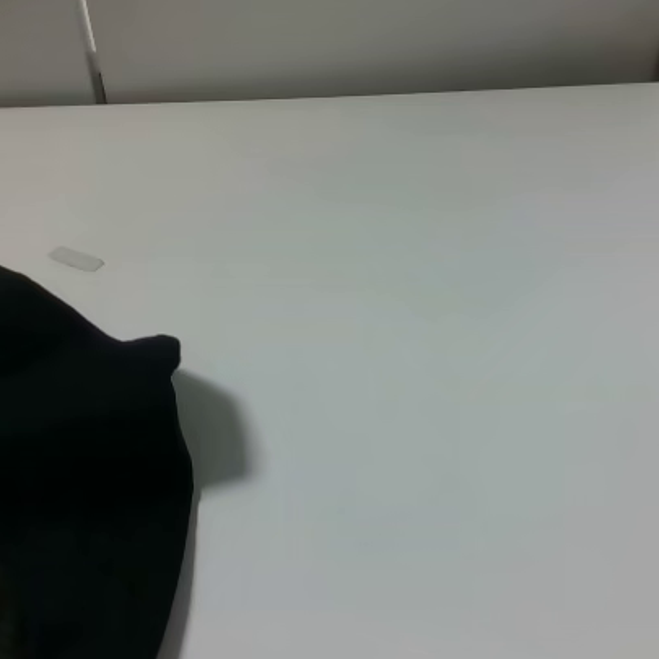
What is the distance between the camera and the cloth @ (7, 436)? -> 447 millimeters
